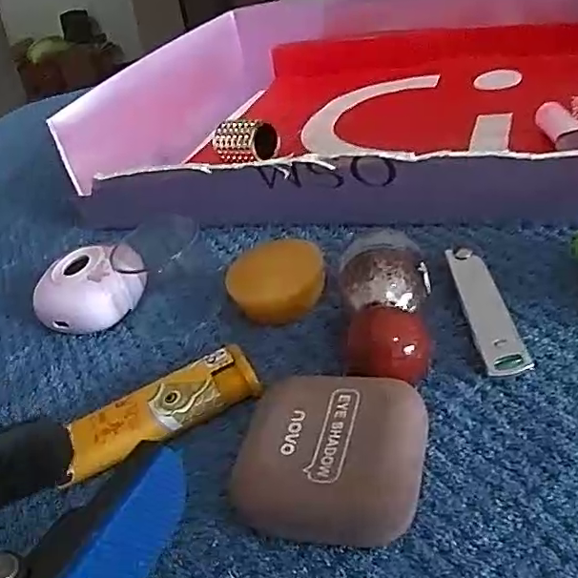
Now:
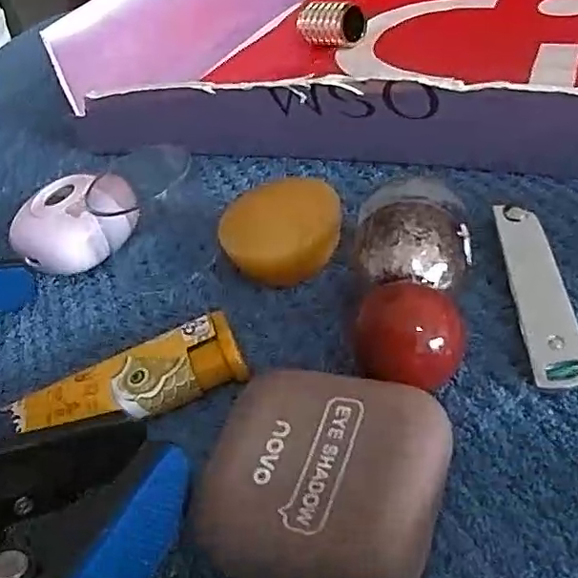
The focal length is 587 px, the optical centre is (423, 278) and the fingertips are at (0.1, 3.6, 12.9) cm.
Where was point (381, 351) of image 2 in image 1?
[367, 358]
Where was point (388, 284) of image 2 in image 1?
[369, 309]
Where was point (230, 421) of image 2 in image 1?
[255, 417]
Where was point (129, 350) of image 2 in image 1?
[159, 379]
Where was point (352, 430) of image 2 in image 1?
[352, 410]
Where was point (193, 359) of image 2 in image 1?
[217, 380]
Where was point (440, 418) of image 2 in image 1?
[417, 401]
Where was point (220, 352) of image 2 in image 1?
[239, 374]
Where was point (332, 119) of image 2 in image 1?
[309, 190]
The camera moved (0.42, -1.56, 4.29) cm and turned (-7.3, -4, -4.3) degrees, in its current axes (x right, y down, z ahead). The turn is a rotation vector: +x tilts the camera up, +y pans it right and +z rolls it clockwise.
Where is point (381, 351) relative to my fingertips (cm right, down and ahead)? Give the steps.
Same point in image 1: (367, 358)
Lens distortion: small
Corrected for the turn = (367, 358) rotated by (7.3, 4, 4.3) degrees = (406, 280)
Shift in y = 280 - 351 = -71 px
Pixels from centre = 280 - 278 = 2 px
Depth = (focal length × move down - pixels from centre × move ahead) / shift = (587 × (-1.56) - 2 × 4.29) / (-71) = (-915.72 - 8.58) / (-71) = -924.3 / (-71) = 13.0 cm
Right of the camera = (x - centre x) × depth / focal length = (381 - 423) × 13.0 / 587 = -0.9 cm
Down from the camera = (y - centre y) × depth / focal length = (351 - 278) × 13.0 / 587 = 1.6 cm
From the fingertips = (right, down, depth) - fingertips = (-0.9, 1.6, 13.0) - (0.1, 3.6, 12.9) = (-1.0, -2.0, 0.1) cm
Between the fingers? no
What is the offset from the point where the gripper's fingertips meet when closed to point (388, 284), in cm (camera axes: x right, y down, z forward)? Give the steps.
Same point in image 1: (369, 309)
Lens distortion: small
Corrected for the turn = (369, 309) rotated by (7.3, 4, 4.3) degrees = (411, 232)
Shift in y = 232 - 284 = -52 px
Pixels from centre = 232 - 278 = -46 px
Depth = (focal length × move down - pixels from centre × move ahead) / shift = (587 × (-1.56) - (-46) × 4.29) / (-52) = (-915.72 - (-197.34)) / (-52) = -718.38 / (-52) = 13.8 cm
Right of the camera = (x - centre x) × depth / focal length = (388 - 423) × 13.8 / 587 = -0.8 cm
Down from the camera = (y - centre y) × depth / focal length = (284 - 278) × 13.8 / 587 = 0.1 cm
From the fingertips = (right, down, depth) - fingertips = (-0.8, 0.1, 13.8) - (0.1, 3.6, 12.9) = (-0.9, -3.5, 0.9) cm
Between the fingers? no
